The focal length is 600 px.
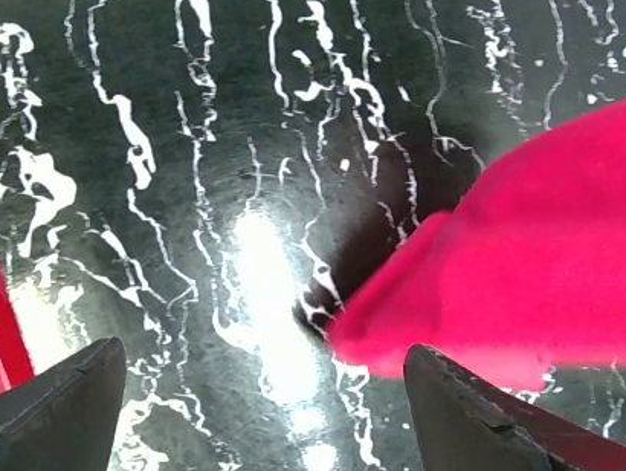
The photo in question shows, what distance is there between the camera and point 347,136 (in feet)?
1.226

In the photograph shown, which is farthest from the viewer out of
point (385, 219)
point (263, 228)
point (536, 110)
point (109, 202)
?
point (536, 110)

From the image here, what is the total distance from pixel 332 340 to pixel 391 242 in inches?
2.90

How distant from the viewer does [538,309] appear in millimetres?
262

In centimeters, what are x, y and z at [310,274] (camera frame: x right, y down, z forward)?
(-0.2, 2.4, 36.8)

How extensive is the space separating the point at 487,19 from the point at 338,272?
7.55 inches

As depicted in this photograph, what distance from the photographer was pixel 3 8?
0.309 m

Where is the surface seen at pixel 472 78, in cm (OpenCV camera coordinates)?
(10.2, -10.0, 40.1)

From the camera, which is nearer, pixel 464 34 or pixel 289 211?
pixel 289 211

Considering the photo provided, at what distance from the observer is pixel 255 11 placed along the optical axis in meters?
0.353

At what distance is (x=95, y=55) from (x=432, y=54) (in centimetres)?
20.6

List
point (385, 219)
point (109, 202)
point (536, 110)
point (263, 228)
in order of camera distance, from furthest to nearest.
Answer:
point (536, 110) > point (385, 219) > point (263, 228) > point (109, 202)

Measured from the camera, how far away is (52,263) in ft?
1.047

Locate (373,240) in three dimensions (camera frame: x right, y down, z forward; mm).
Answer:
(37, 4, 381)

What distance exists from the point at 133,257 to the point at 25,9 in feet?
0.468

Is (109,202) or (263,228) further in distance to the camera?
(263,228)

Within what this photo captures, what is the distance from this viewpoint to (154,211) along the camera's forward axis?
33.7cm

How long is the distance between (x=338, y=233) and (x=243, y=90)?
0.102 metres

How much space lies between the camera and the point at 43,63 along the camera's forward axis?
1.037ft

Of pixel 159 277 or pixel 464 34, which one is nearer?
pixel 159 277

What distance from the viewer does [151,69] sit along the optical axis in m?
0.335

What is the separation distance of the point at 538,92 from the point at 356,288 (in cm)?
18.3

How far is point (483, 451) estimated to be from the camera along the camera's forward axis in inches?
3.91
